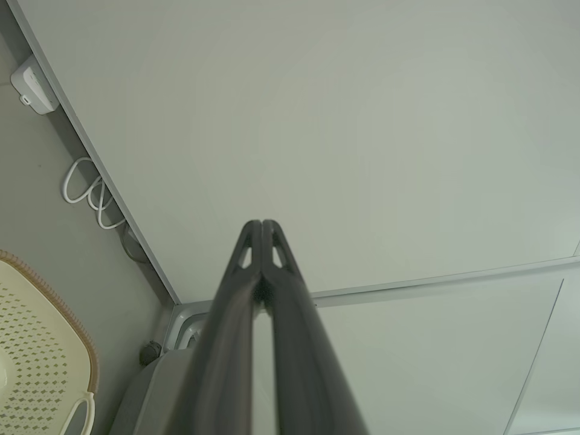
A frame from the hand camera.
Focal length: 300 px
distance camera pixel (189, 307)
936 mm
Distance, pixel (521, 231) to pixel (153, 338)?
1079 mm
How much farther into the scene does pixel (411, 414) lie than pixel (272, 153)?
694 mm
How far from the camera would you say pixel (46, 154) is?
586 mm
